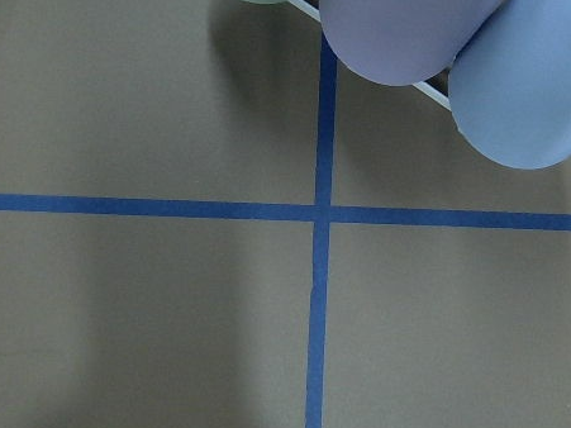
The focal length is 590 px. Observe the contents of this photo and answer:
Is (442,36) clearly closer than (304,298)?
Yes

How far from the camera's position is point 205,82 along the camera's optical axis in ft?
1.183

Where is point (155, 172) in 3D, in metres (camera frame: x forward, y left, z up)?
(0.363, 0.078, 0.025)

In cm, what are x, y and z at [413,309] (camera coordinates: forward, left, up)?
(35.0, -7.8, -5.8)

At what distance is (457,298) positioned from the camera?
348mm

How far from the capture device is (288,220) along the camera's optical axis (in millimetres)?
356

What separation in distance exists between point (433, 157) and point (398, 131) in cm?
2.7

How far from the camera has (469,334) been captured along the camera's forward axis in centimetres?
34.7

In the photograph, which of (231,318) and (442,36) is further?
(231,318)

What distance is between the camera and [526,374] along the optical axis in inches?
13.54

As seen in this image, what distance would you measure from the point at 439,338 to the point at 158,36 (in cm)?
25.0

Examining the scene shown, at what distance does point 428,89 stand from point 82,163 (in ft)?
0.695

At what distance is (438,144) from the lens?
1.145 ft

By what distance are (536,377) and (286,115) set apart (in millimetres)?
220

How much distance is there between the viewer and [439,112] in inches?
13.74

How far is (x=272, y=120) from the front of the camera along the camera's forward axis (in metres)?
0.357

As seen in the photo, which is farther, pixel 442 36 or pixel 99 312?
pixel 99 312

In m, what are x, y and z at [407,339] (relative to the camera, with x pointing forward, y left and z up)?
(0.350, -0.074, -0.077)

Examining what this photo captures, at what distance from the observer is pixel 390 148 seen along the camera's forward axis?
351 millimetres

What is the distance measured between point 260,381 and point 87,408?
0.107 metres

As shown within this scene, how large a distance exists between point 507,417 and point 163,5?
0.325 m
